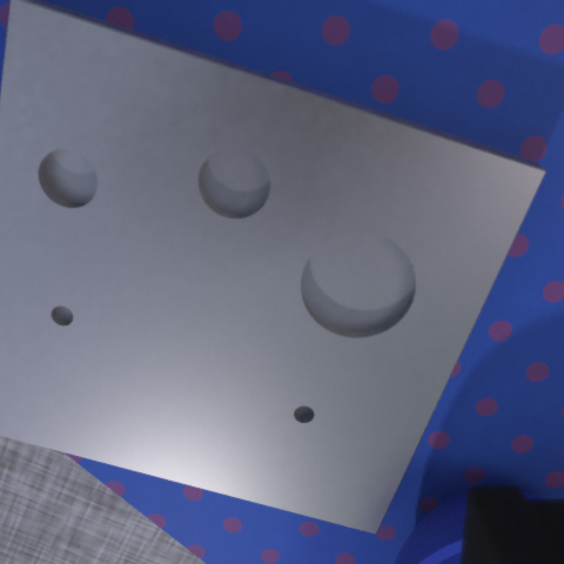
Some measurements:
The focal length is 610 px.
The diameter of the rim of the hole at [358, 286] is 3.5 cm.
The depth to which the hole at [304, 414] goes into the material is 0.4 cm.
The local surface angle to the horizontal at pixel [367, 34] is 0°.
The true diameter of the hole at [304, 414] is 0.7 cm.
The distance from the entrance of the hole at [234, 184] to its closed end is 0.4 cm.
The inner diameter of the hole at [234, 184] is 2.1 cm.
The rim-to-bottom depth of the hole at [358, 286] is 0.4 cm.
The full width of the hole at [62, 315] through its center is 0.7 cm.
